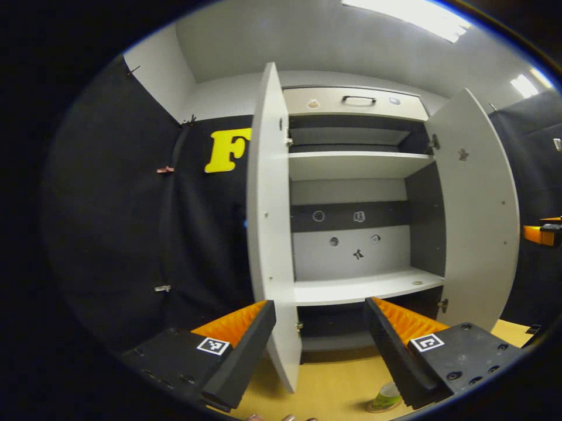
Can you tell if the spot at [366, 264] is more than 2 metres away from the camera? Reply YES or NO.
NO
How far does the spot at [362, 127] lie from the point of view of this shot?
about 56.3 centimetres
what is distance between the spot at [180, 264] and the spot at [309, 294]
about 83.7 centimetres
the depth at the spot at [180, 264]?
about 96.8 centimetres
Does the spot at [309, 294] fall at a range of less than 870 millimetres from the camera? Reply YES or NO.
YES
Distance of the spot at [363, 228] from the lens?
about 70.5 centimetres
